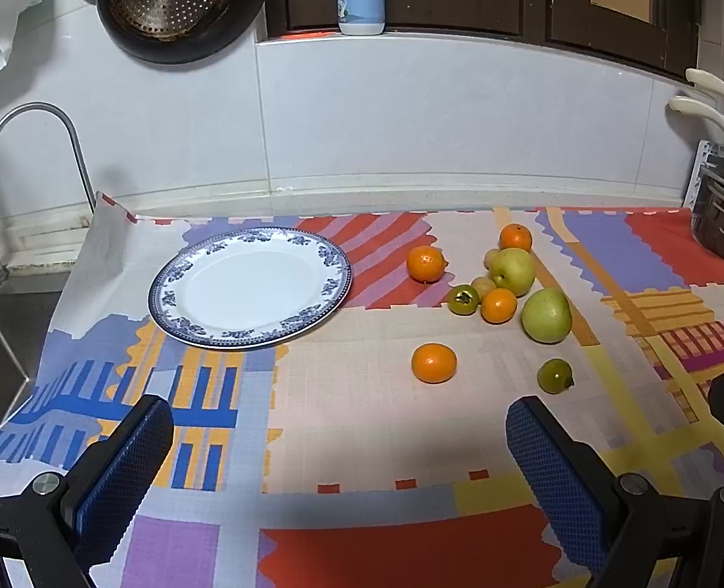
Query: Judging from the image, how far is the point at x=606, y=378 from the empty blue-rimmed white plate at x=249, y=295? Report lengths in cm.
Result: 35.3
Query: Please report the distance between the lens and the point at x=652, y=383. Report lengths in cm.
Result: 29.5
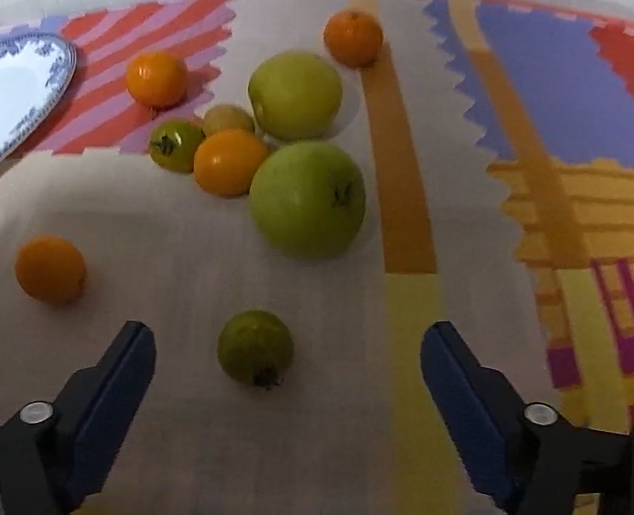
Query: Judging from the image, how far is the point at x=623, y=333 from the colourful patterned cloth at x=526, y=161? Report lengths in cm.
Result: 11.4
Query: Please report the distance between the lens and the colourful patterned cloth at x=526, y=161. Report lengths in cm.
Result: 22.6
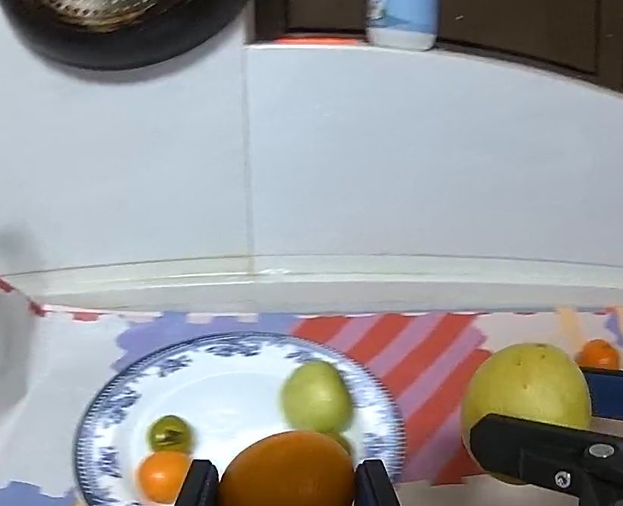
Query: Judging from the image, how far is the small dark green fruit at x=170, y=433 from the small orange at x=162, y=475? Report lengths in cm.
Result: 3.4
Query: Please report the distance between the lens and the point at x=222, y=332. Report lengths in cm.
Result: 38.8
